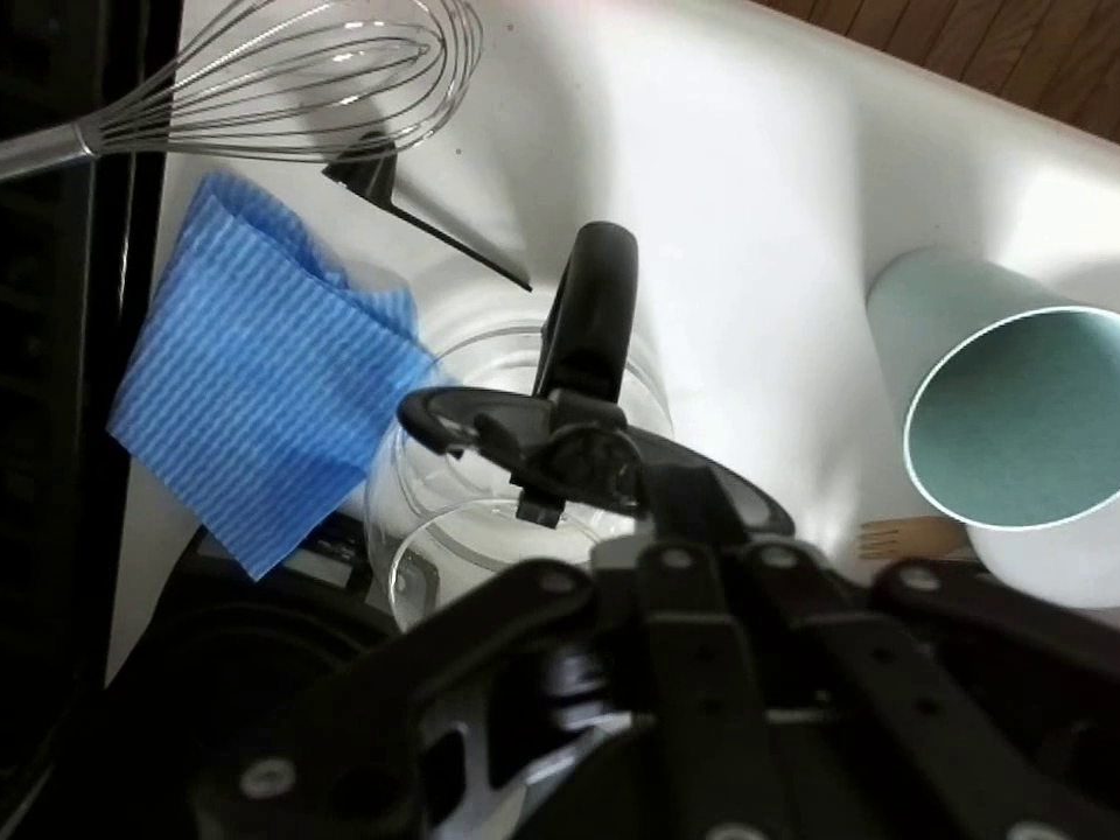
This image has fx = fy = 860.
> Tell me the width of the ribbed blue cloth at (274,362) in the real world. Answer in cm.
14.6 centimetres, roughly.
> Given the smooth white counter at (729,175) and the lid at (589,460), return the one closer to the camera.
The lid is in front.
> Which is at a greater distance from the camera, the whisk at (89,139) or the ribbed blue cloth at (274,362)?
The ribbed blue cloth, by depth.
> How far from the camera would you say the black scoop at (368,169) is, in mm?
Roughly 403 millimetres.
